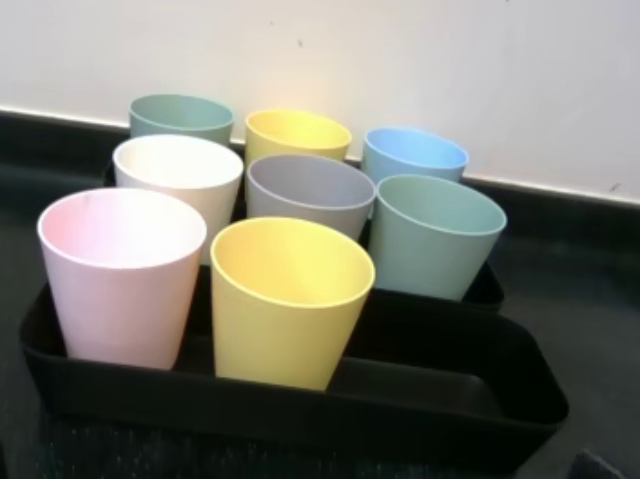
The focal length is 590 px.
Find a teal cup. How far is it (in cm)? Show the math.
Position in the image: (164, 107)
Opposite edges: (129, 113), (232, 123)
Size in the image = √((232 − 129)² + (123 − 113)²) = 103 px
True size ≈ 8.0 cm
Depth = focal length × true size ÷ size in the image = 590 × 8.0 ÷ 103 = 45.8 cm
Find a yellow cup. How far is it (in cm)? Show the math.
Position in the image: (292, 271)
Opposite edges: (276, 384), (298, 220)
Size in the image = √((298 − 276)² + (384 − 220)²) = 165 px
True size ≈ 8.8 cm
Depth = focal length × true size ÷ size in the image = 590 × 8.8 ÷ 165 = 31.5 cm
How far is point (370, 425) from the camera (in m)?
0.281
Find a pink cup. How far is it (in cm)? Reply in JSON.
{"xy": [124, 234], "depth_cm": 31.5}
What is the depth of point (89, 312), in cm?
27.3
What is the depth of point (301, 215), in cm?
34.3
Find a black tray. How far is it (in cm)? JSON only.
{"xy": [461, 387], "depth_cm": 35.3}
